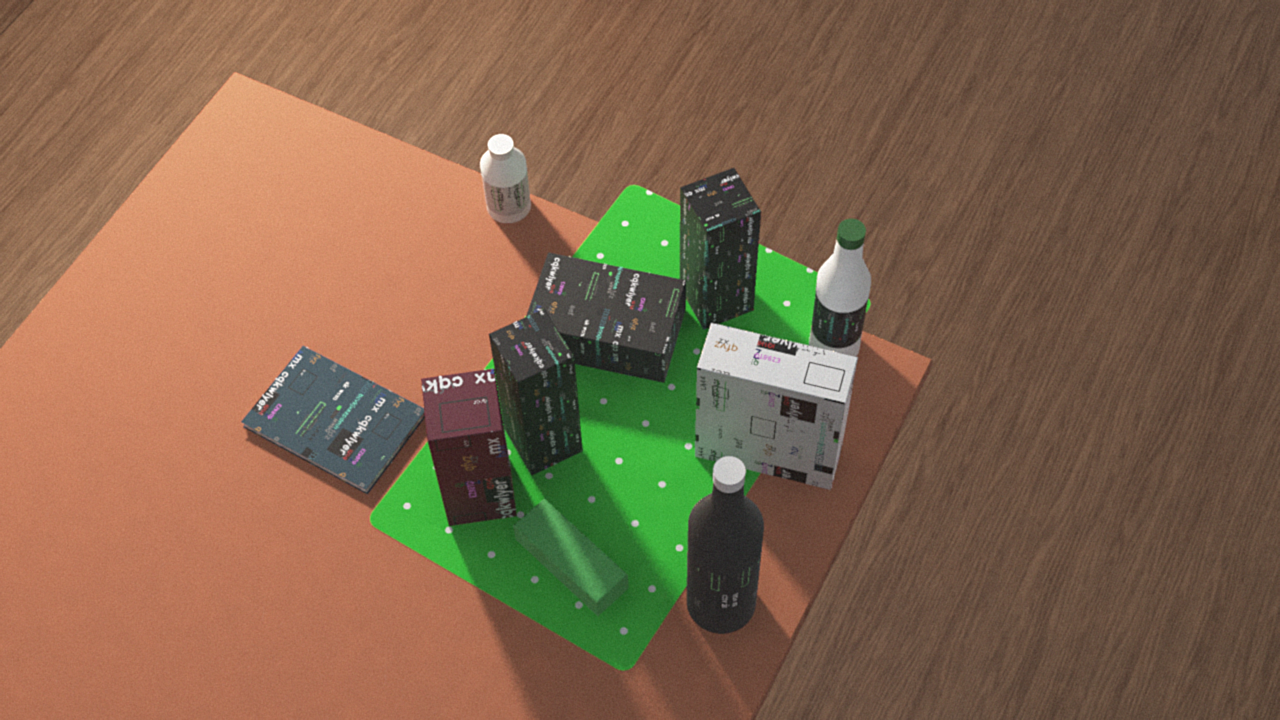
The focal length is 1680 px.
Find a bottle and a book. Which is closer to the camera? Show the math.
Bottle: pixel (724, 552), depth ≈ 164.8 cm
Book: pixel (334, 419), depth ≈ 194.6 cm
Comparison: 164.8 < 194.6
Closer: bottle
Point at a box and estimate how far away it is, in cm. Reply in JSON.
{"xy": [537, 391], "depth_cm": 177.5}
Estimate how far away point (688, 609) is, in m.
1.82
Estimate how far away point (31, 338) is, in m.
2.03
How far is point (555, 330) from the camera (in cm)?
177.4
